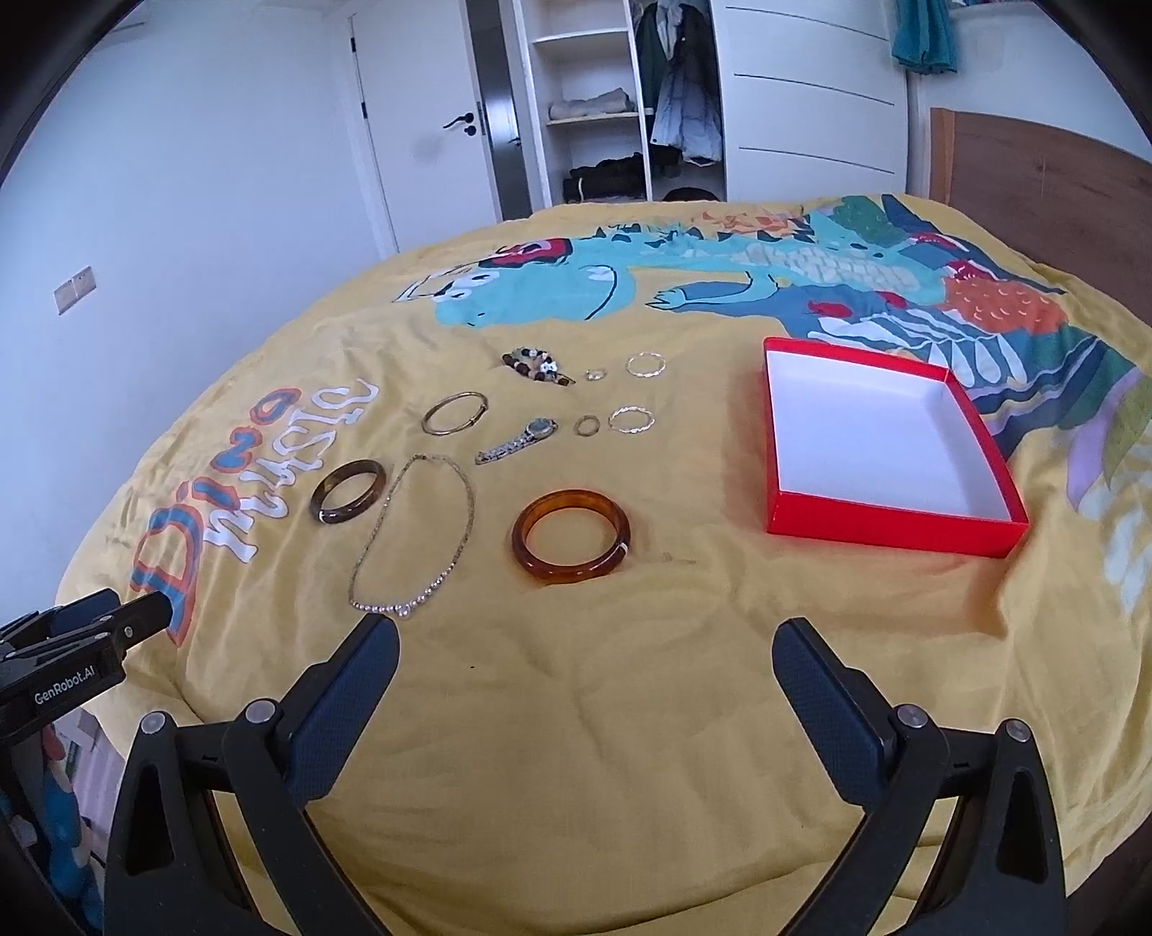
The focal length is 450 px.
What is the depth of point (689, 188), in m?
1.582
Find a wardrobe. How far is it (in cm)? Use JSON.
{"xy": [782, 147], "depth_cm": 109.7}
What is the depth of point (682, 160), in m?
1.307
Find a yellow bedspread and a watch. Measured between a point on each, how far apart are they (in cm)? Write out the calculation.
Yellow bedspread: at (597, 755), depth ≈ 18.5 cm
Watch: at (541, 427), depth ≈ 38.5 cm
Difference across the image ≈ 18.7 cm
Depth difference = 38.5 - 18.5 = 20.0 cm
Straight-line distance = sqrt(difference across the image^2 + depth difference^2) = sqrt(18.7^2 + 20.0^2) = 27.4 cm
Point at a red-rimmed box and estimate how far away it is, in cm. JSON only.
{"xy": [882, 453], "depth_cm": 30.7}
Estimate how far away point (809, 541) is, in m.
0.259
